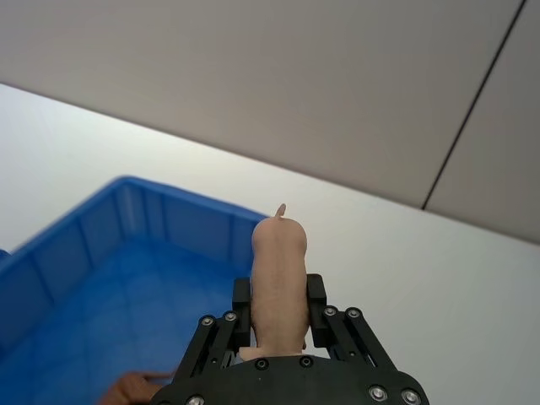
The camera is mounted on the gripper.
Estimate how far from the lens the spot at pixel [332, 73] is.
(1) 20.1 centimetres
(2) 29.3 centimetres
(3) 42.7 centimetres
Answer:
(3)
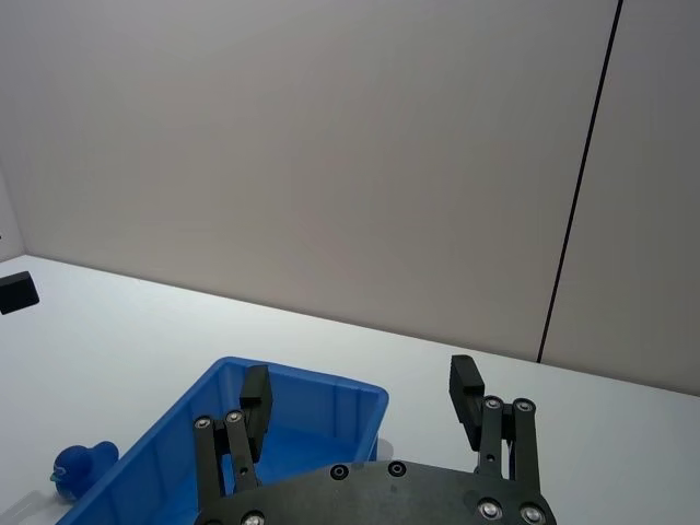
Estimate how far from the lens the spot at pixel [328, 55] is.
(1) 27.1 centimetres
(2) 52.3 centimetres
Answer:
(2)
